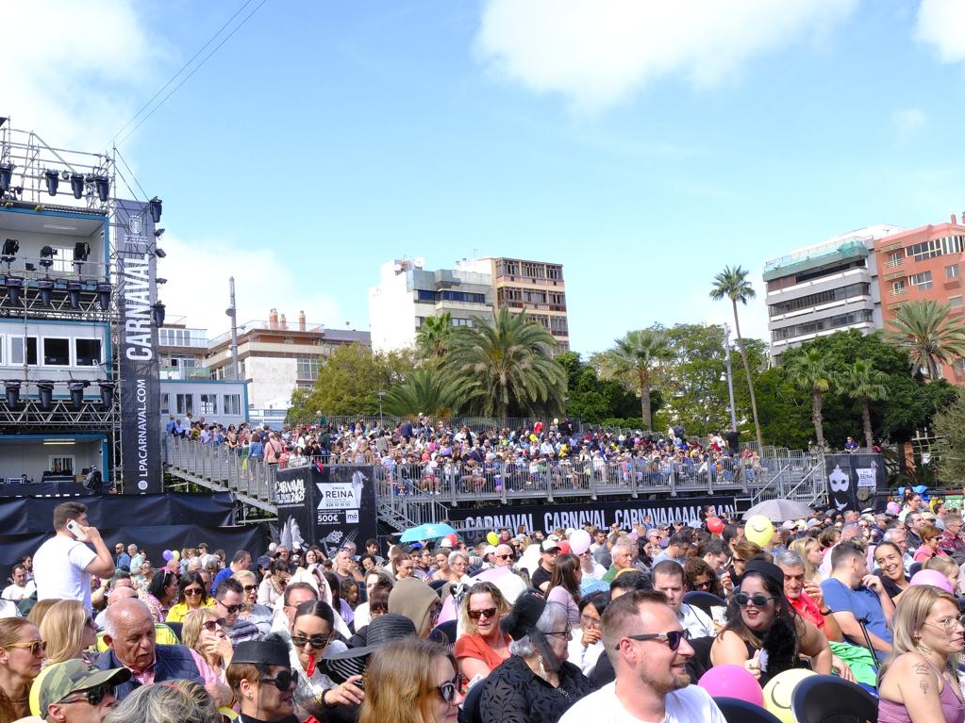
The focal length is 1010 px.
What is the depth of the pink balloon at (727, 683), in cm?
494.1
